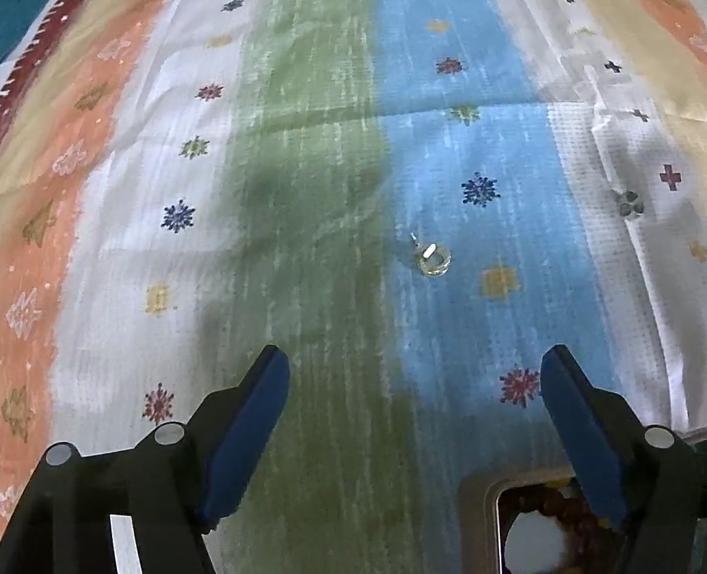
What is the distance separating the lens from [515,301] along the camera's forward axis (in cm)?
21.0

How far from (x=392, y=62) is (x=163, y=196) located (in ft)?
0.629

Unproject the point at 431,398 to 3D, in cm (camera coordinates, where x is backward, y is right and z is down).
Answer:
(-19.6, 3.6, 5.4)

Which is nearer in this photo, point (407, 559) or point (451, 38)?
point (407, 559)

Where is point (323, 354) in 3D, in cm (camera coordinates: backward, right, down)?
(-20.8, -1.5, 3.3)

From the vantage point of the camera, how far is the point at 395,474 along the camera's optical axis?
0.183 m

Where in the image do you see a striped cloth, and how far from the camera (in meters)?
(310, 178), 0.251 meters

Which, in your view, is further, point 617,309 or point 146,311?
point 146,311

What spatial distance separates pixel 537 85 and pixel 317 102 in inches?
6.39

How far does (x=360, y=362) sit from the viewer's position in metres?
0.205

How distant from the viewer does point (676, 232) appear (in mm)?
209

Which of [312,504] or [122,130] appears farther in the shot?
[122,130]

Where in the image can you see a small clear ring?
(432, 261)

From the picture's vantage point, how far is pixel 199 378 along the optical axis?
20.5 centimetres

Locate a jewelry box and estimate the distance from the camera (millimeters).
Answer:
(478,507), 174 millimeters

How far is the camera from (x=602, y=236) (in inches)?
8.45

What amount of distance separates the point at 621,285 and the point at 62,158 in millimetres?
420

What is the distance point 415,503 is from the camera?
177mm

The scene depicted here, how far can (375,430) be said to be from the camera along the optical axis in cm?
19.1

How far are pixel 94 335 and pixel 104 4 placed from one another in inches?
17.81
